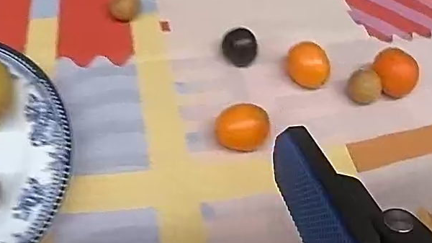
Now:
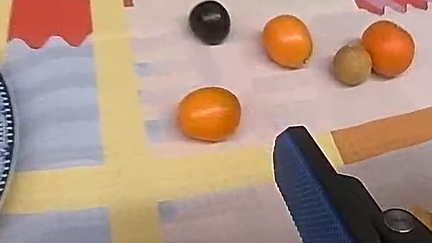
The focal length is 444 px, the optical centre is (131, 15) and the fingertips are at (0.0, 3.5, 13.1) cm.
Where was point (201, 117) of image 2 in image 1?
[237, 129]
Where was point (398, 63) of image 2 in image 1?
[404, 85]
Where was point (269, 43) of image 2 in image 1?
[292, 66]
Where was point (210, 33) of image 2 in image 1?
[240, 56]
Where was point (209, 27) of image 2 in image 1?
[240, 51]
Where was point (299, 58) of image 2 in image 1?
[318, 80]
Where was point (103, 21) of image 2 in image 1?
[143, 44]
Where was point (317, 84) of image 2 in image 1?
[334, 103]
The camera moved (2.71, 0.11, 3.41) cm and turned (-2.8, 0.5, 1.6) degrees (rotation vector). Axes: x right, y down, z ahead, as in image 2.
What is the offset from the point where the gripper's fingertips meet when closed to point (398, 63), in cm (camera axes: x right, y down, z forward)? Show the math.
In image 1: (404, 85)
Lens distortion: too large to triangulate
Depth ≈ 26.2 cm
Right of the camera ≈ 18.2 cm
Down from the camera ≈ 3.3 cm
From the fingertips = (right, down, depth) − fingertips = (18.2, 3.3, 26.2) − (0.0, 3.5, 13.1) = (18.2, -0.2, 13.1) cm
Would closing now pinch that exact spot? no
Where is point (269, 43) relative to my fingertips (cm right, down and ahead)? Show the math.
In image 1: (292, 66)
Lens distortion: too large to triangulate
Depth ≈ 28.2 cm
Right of the camera ≈ 9.1 cm
Down from the camera ≈ 1.9 cm
From the fingertips = (right, down, depth) − fingertips = (9.1, 1.9, 28.2) − (0.0, 3.5, 13.1) = (9.1, -1.6, 15.1) cm
Would closing now pinch that exact spot? no
